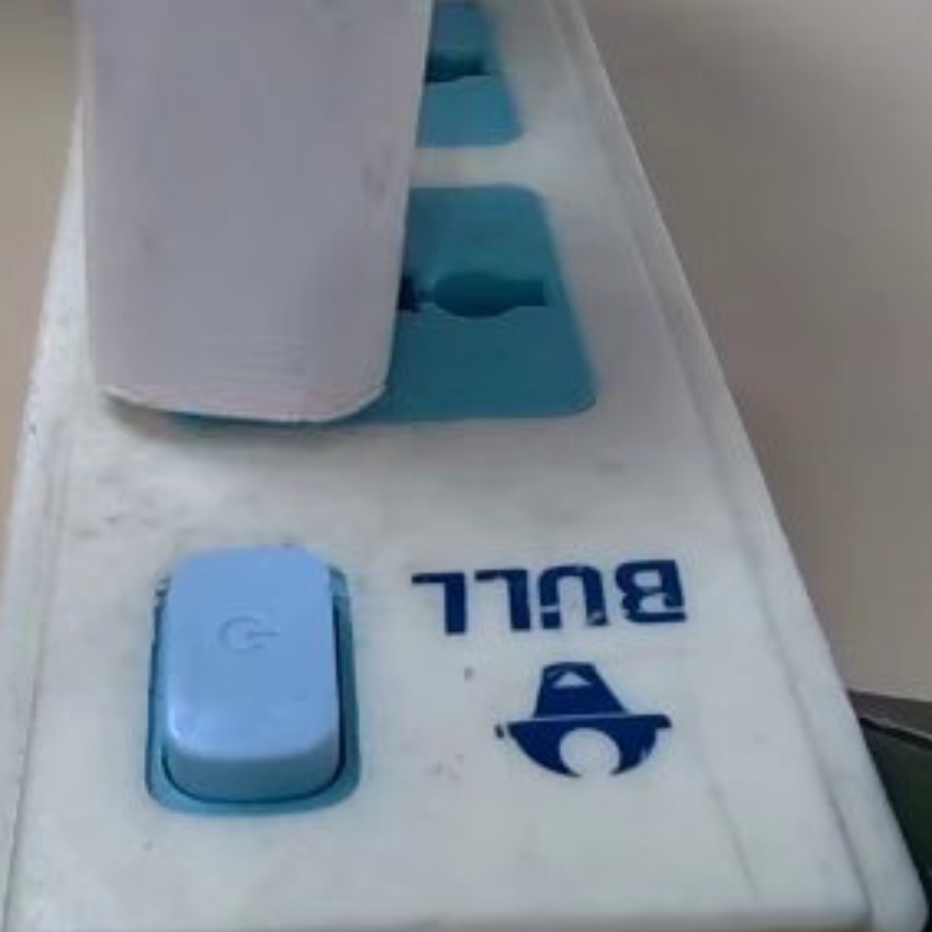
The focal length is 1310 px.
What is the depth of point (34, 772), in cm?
7.5
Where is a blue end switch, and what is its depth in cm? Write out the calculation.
Location: (248, 673)
Edge pixels: (153, 676), (350, 676)
Span in pixels = 350 - 153 = 197 px
Actual span ~ 1.2 cm
Distance = focal length * actual span / span in pixels = 1310 * 1.2 / 197 = 8.0 cm
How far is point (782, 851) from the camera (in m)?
0.072
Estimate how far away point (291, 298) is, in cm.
8.7
